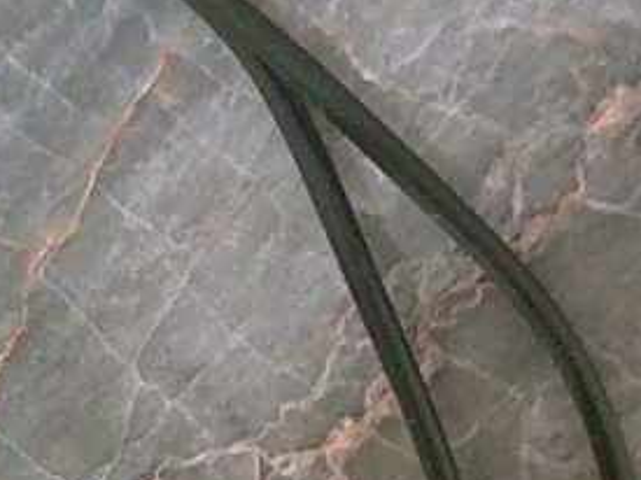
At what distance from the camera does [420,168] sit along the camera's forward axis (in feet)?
0.286

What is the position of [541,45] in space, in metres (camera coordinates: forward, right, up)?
(0.085, 0.020, 0.018)

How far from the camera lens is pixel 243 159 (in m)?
0.095

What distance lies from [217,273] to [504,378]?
0.032 meters

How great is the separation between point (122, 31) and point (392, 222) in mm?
33

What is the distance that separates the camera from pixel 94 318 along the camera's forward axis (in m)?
0.102

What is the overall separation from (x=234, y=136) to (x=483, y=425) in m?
0.038

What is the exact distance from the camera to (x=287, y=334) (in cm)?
9.6

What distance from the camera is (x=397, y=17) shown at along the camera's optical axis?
8.8 cm

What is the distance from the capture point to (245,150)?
95 mm

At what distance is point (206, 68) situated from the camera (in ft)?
0.312

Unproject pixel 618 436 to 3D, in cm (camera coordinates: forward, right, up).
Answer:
(8.4, 2.9, -1.9)

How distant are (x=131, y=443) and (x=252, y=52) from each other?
0.045m

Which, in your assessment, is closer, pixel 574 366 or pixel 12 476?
pixel 574 366

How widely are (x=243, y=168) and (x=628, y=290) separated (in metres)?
0.040

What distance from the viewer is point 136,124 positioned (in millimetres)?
98

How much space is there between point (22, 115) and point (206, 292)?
27 millimetres

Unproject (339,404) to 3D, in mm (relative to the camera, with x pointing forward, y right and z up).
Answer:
(95, 2, -17)

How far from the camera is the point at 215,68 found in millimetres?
95

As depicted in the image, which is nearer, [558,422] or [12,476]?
[558,422]
